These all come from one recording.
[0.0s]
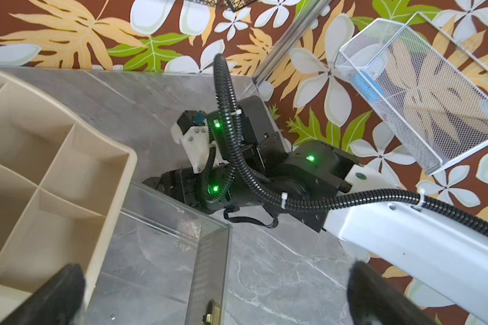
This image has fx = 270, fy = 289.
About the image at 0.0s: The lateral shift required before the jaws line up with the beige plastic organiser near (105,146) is 9 cm left.
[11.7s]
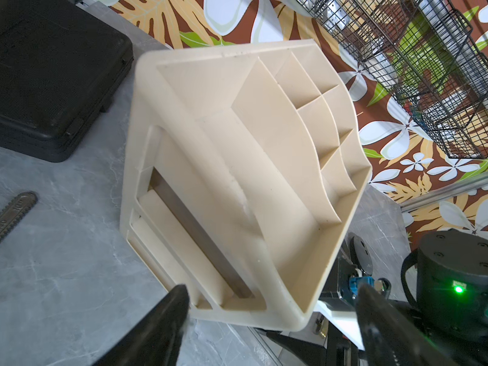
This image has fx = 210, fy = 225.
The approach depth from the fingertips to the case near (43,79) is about 22 cm.
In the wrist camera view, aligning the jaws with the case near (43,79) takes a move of 29 cm left and 8 cm up.
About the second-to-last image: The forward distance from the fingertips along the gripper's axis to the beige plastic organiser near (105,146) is 13 cm.
